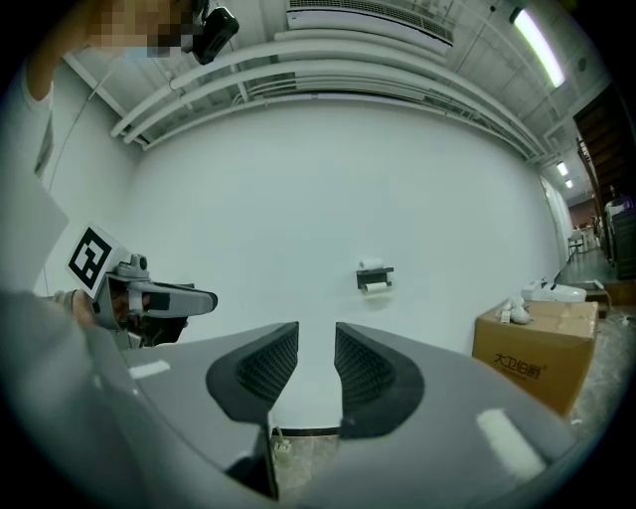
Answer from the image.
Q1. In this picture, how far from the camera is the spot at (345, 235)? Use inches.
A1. 31.2 inches

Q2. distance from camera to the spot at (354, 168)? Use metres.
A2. 0.857 metres

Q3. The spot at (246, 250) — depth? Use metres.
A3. 0.776 metres

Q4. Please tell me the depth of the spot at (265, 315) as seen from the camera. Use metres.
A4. 0.726 metres

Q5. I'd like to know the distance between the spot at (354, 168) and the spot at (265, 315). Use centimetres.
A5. 99.9 centimetres

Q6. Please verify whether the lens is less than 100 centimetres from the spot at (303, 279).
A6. yes

